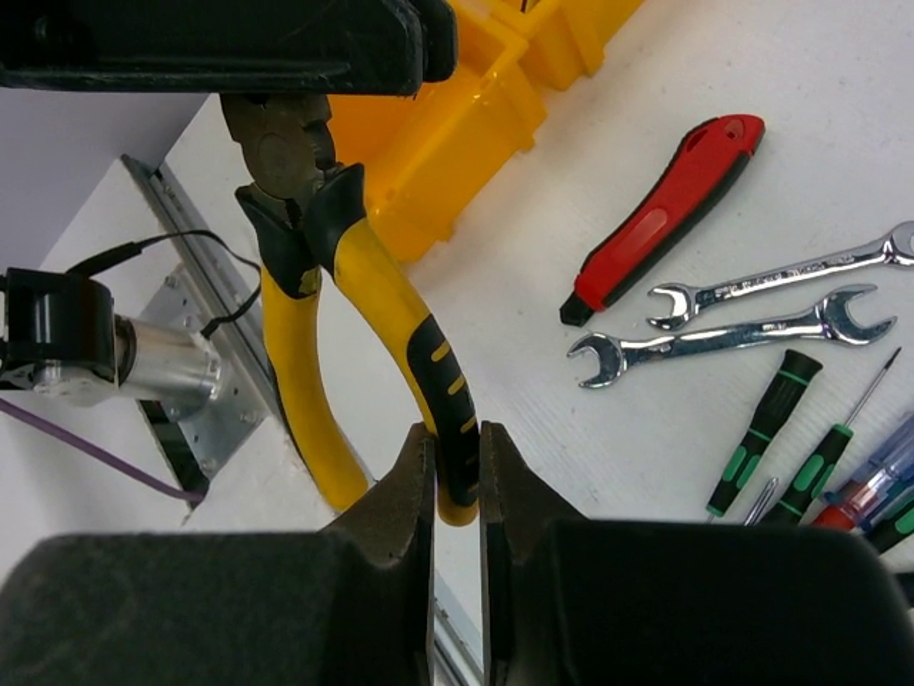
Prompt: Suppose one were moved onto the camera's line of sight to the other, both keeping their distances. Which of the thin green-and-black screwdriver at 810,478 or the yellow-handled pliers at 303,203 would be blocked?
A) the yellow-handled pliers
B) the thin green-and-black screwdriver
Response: B) the thin green-and-black screwdriver

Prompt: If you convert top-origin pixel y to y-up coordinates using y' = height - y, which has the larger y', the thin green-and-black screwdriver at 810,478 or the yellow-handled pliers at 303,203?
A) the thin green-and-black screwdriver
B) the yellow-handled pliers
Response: B) the yellow-handled pliers

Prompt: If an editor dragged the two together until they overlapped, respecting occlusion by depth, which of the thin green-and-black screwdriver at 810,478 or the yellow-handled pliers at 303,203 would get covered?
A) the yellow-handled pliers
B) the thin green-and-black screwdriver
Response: B) the thin green-and-black screwdriver

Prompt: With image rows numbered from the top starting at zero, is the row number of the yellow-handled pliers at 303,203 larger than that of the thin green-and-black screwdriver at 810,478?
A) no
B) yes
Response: A) no

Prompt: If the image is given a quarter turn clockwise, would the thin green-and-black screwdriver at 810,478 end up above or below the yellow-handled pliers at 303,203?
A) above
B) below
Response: B) below

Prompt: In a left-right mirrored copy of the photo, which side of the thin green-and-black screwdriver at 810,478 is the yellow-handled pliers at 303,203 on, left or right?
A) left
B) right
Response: B) right

